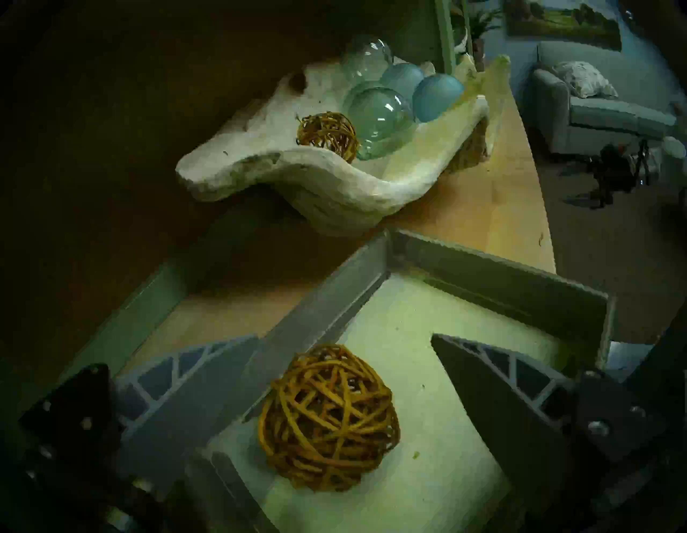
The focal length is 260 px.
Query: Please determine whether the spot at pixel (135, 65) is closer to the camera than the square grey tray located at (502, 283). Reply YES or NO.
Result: NO.
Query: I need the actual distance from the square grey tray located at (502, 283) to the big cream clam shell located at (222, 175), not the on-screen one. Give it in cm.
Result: About 23.9 cm apart.
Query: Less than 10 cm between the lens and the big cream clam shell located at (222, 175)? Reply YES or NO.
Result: NO.
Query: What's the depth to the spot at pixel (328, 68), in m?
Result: Estimated at 0.439 m.
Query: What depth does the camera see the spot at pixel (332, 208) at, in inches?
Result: Close to 9.9 in.
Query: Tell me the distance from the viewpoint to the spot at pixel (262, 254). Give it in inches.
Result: Depth: 15.1 in.
